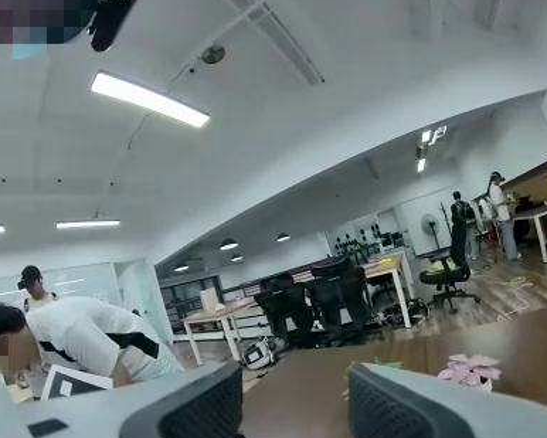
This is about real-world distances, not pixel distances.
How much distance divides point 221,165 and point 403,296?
3668 mm

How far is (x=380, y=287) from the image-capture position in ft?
11.954

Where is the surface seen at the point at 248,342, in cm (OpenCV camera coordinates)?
(-46.3, 210.5, 329.4)

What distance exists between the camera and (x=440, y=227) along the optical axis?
12.991ft

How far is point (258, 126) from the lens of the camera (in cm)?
355.6

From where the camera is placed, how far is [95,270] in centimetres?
410.5

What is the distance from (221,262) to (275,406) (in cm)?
552.3

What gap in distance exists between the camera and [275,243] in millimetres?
5447

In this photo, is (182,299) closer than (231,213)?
No

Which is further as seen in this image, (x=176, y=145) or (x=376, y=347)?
(x=176, y=145)

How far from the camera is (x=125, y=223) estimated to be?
503.8 centimetres

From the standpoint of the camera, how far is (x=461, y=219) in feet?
6.965

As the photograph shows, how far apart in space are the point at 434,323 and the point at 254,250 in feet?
14.862

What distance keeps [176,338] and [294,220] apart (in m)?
4.211

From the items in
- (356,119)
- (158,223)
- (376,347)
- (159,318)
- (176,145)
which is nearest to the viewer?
(376,347)

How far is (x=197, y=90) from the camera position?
2.818m

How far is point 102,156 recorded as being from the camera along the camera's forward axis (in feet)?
11.002

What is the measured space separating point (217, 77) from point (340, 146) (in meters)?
1.893

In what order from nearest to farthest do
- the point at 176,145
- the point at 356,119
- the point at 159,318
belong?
1. the point at 356,119
2. the point at 176,145
3. the point at 159,318

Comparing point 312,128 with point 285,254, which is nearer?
point 312,128

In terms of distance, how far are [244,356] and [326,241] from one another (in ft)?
10.591

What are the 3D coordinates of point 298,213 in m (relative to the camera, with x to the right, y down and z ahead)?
(0.596, -0.145, 5.181)

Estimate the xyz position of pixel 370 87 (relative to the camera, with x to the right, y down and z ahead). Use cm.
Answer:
(124.7, -181.8, 257.3)
